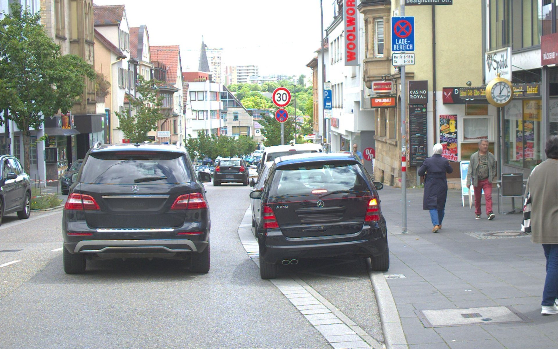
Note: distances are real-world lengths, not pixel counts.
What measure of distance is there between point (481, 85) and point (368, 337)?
1104 inches

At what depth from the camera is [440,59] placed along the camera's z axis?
35.4 metres

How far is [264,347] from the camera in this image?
26.7ft

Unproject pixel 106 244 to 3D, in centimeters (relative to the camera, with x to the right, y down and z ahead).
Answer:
(-205, 87, 1199)

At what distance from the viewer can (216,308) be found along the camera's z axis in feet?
34.2

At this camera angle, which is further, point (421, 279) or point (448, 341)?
point (421, 279)

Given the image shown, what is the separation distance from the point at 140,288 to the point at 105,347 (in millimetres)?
3789

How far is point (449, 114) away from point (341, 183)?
22803 millimetres

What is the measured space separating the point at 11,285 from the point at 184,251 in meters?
2.14

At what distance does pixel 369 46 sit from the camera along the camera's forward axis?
4746cm

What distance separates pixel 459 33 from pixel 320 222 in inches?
957

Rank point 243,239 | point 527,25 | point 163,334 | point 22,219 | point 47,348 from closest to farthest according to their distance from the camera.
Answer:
point 47,348 → point 163,334 → point 243,239 → point 22,219 → point 527,25

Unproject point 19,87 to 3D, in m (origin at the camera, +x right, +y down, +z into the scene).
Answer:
(-7.77, -2.48, 29.96)

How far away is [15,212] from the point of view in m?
24.2

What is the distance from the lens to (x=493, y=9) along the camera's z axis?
3270cm

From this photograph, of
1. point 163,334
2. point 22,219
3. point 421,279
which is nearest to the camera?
point 163,334

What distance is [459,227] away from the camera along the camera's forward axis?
63.4 feet

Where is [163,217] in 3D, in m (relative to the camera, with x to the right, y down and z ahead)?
(-1.40, 0.57, 12.28)

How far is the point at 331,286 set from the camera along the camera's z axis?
11.9 m

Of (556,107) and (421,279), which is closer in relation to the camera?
(421,279)

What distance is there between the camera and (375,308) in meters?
10.2

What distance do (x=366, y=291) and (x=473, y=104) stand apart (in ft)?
79.7

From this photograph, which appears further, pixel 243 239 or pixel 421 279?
pixel 243 239
